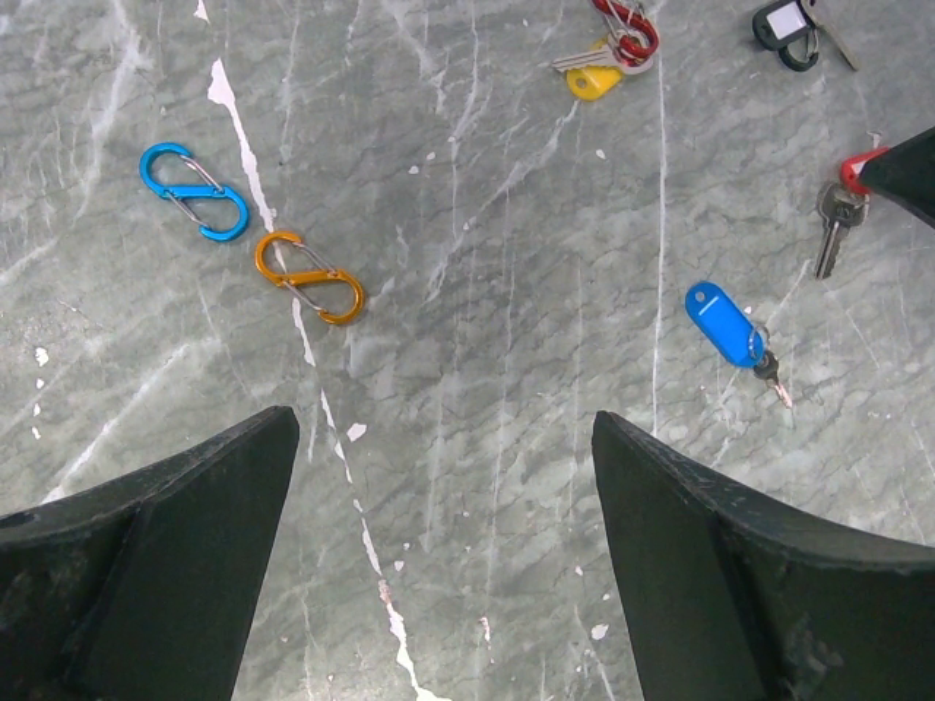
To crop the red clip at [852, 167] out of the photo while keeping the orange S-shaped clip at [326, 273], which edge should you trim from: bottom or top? top
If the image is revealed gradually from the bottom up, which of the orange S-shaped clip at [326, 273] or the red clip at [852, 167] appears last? the red clip
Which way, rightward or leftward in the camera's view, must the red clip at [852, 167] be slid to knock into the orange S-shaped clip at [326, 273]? leftward
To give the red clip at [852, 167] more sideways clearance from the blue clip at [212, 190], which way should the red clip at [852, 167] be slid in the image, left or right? right
